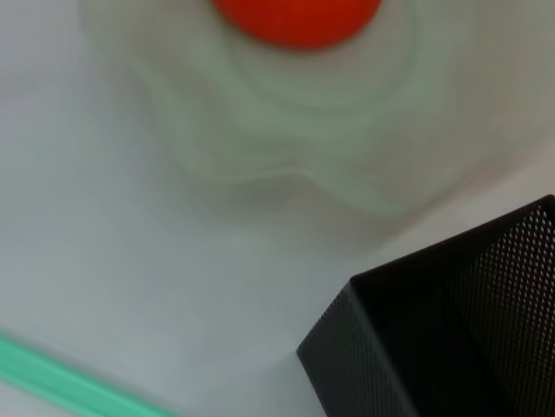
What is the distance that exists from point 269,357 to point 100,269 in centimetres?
8.0

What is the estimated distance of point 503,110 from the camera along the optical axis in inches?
15.50

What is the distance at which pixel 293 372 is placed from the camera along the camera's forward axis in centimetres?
35.1

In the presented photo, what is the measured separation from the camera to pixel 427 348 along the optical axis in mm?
356

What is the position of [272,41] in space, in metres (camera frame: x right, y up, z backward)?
(-0.002, 0.075, -0.384)

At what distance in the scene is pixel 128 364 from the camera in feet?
1.127

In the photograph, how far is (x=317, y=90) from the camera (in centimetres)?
39.3

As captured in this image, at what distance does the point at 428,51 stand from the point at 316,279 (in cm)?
12.4

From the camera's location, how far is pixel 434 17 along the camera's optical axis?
1.350 ft

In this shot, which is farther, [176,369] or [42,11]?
[42,11]

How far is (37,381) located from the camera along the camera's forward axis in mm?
330

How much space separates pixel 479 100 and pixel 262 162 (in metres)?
0.104

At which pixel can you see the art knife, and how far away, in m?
(97, 407), 0.329 m

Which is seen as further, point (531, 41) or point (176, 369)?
point (531, 41)

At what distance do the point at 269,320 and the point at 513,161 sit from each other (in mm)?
134

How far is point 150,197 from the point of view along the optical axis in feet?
1.212

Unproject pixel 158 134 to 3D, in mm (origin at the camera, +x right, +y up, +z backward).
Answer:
(-53, 33, -380)
